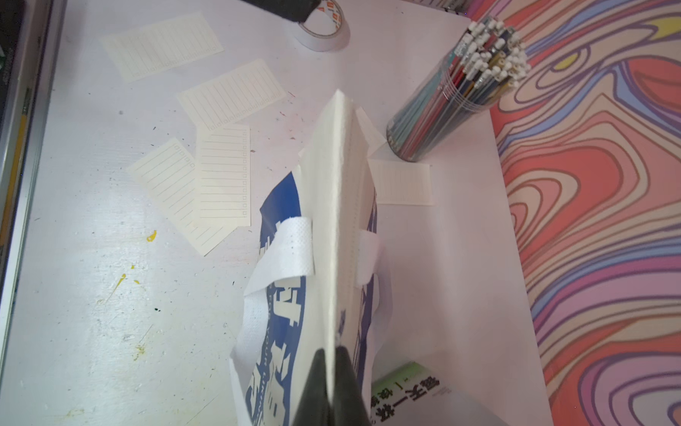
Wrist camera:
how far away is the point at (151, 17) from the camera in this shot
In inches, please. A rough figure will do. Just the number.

14

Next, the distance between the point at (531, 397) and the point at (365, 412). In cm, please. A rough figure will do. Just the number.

53

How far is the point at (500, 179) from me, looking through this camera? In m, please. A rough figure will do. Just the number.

0.51

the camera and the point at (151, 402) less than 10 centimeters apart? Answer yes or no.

No.

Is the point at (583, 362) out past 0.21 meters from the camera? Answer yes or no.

Yes.

